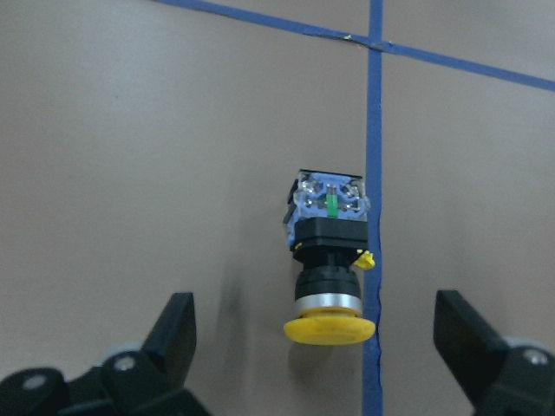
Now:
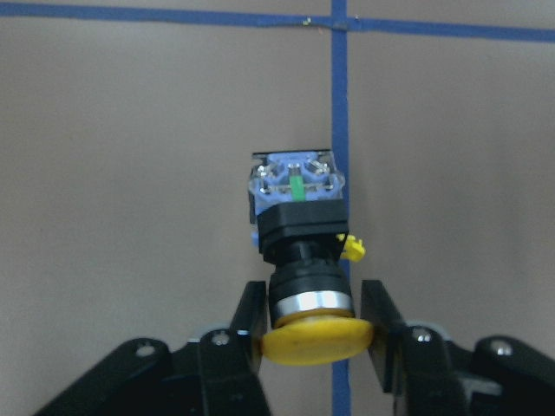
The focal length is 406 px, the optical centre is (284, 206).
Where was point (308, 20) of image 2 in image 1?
[348, 36]
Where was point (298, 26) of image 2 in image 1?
[340, 39]
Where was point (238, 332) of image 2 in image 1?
on the gripper
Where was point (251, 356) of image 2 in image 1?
on the gripper
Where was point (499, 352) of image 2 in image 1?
on the gripper
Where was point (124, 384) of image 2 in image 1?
on the gripper
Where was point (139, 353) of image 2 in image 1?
on the gripper
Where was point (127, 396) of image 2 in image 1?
on the gripper
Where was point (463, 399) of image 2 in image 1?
on the gripper
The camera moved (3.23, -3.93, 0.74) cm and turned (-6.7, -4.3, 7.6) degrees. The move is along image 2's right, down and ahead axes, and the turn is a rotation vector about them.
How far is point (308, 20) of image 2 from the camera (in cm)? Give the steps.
Same point in image 1: (348, 36)
Lens distortion: small
Without the rotation = (348, 36) rotated by (6.7, 4.3, -7.6) degrees = (356, -35)
Disparity in y = -35 - 20 = -55 px
Pixels from centre = -35 - 206 = -241 px
Depth = (focal length * move down - pixels from centre * move ahead) / disparity = (406 * (-3.93) - (-241) * 0.74) / (-55) = (-1595.58 - (-178.34)) / (-55) = -1417.24 / (-55) = 25.8 cm
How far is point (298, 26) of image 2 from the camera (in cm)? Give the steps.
Same point in image 1: (340, 39)
Lens distortion: small
Without the rotation = (340, 39) rotated by (6.7, 4.3, -7.6) degrees = (348, -31)
Disparity in y = -31 - 26 = -57 px
Pixels from centre = -31 - 206 = -237 px
Depth = (focal length * move down - pixels from centre * move ahead) / disparity = (406 * (-3.93) - (-237) * 0.74) / (-57) = (-1595.58 - (-175.38)) / (-57) = -1420.2 / (-57) = 24.9 cm
